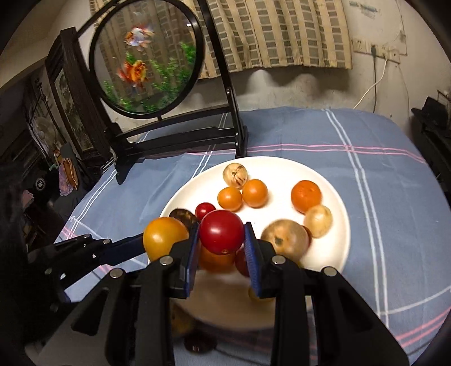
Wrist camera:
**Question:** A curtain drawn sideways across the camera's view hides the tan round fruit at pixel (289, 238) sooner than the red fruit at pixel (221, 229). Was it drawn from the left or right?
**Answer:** right

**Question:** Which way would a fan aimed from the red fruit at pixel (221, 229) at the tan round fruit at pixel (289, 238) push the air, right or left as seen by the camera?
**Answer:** right

